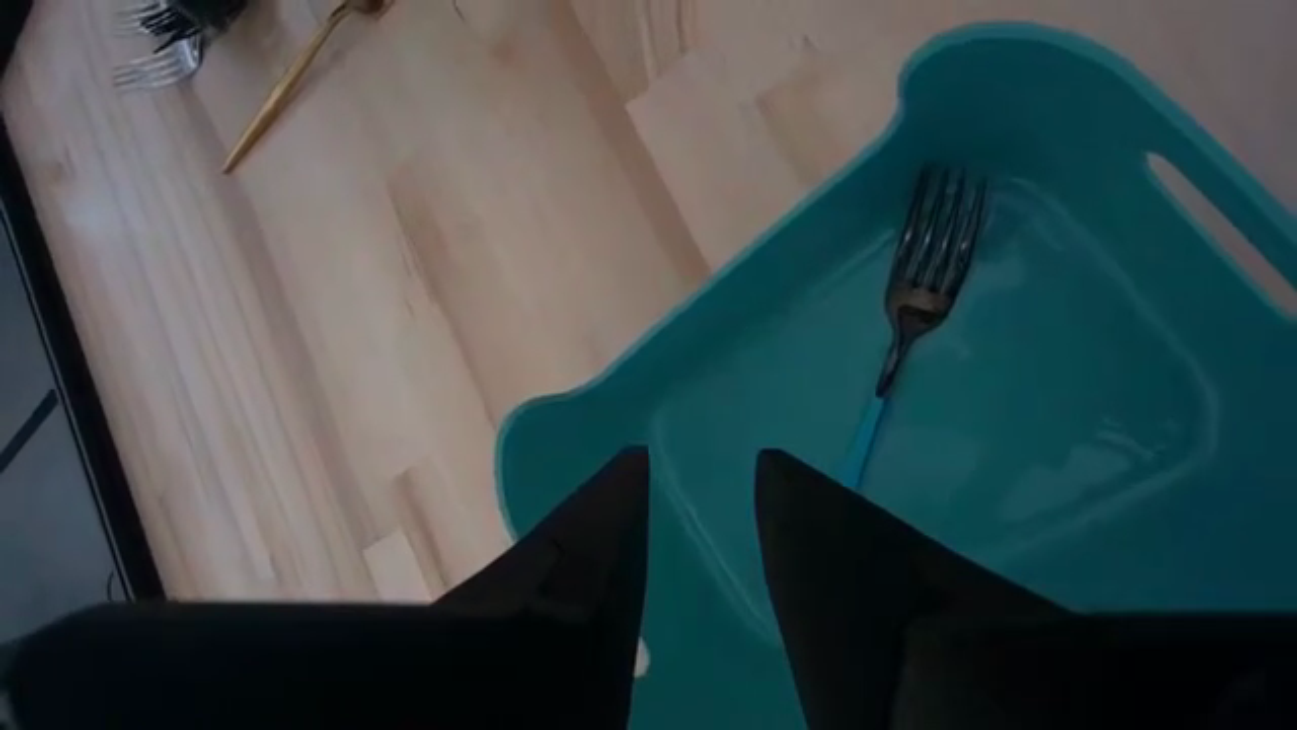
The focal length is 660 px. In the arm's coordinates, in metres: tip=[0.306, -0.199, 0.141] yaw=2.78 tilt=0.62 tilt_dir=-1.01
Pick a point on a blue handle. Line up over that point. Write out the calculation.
Blue handle: pixel (862, 445)
Spot straight below the gripper: (881, 429)
Error right in the image ≈ -0.006 m
Error up in the image ≈ -0.006 m
Image right, in the arm's axes = (cos(yaw), sin(yaw)) = (cos(2.78), sin(2.78)) = (-0.935, 0.354)
Image up, in the arm's axes = (-sin(yaw), cos(yaw)) = (-0.354, -0.935)
Move = error right × image right + error up × image up = -0.006 × (-0.935, 0.354) + (-0.006) × (-0.354, -0.935) = (0.008, 0.003) m
New position = tip + move = (0.306, -0.199) + (0.008, 0.003) = (0.314, -0.196) m
Distance to move = √(0.008² + 0.003²) = 0.009 m
Lined up already (within 0.02 m)? 0.009 < 0.02, so yes
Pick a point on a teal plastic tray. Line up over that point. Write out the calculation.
Teal plastic tray: pixel (1083, 455)
Spot straight below the gripper: (881, 429)
Error right in the image ≈ 0.061 m
Error up in the image ≈ -0.006 m
Image right, in the arm's axes = (cos(yaw), sin(yaw)) = (cos(2.78), sin(2.78)) = (-0.935, 0.354)
Image up, in the arm's axes = (-sin(yaw), cos(yaw)) = (-0.354, -0.935)
Move = error right × image right + error up × image up = 0.061 × (-0.935, 0.354) + (-0.006) × (-0.354, -0.935) = (-0.055, 0.027) m
New position = tip + move = (0.306, -0.199) + (-0.055, 0.027) = (0.251, -0.172) m
Distance to move = √((-0.055)² + 0.027²) = 0.061 m
Lined up already (within 0.02 m)? 0.061 ≥ 0.02, so no
